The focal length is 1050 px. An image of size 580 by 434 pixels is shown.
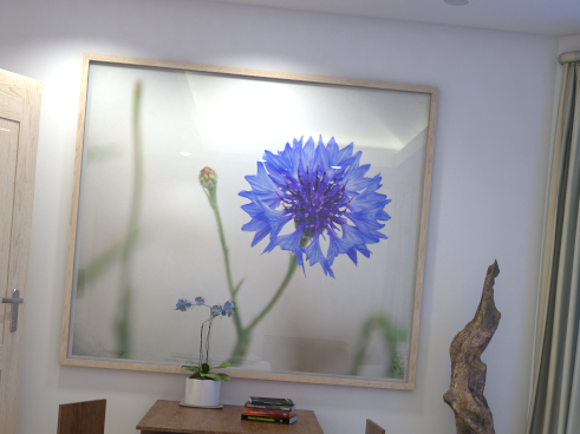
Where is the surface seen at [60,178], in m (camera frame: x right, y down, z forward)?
(-1.07, -0.17, 4.99)

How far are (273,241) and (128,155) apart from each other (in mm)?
791

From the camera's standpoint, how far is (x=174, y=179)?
5.00 m

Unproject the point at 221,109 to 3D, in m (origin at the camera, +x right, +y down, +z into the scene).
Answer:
(-0.32, -0.51, 5.03)

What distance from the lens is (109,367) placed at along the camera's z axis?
4.92 m

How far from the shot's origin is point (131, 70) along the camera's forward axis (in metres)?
5.03

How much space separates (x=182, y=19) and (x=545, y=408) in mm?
2518

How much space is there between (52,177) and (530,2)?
7.61 feet

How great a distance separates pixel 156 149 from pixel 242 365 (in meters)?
1.10

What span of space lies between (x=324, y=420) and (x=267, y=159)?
1.28 metres

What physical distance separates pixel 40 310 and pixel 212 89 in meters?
1.32

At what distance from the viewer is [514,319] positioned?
503 cm

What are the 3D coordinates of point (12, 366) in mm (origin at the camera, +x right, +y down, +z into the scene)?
(-1248, 675, 4737)

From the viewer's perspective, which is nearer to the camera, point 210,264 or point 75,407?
point 75,407

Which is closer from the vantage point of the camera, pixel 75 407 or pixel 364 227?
pixel 75 407

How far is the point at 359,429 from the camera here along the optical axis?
4966mm

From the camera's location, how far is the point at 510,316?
502 cm

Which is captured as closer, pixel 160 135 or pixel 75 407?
pixel 75 407

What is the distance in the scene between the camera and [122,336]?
4.95 meters

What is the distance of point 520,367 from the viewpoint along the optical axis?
5012 mm

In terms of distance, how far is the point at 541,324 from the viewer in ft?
16.3
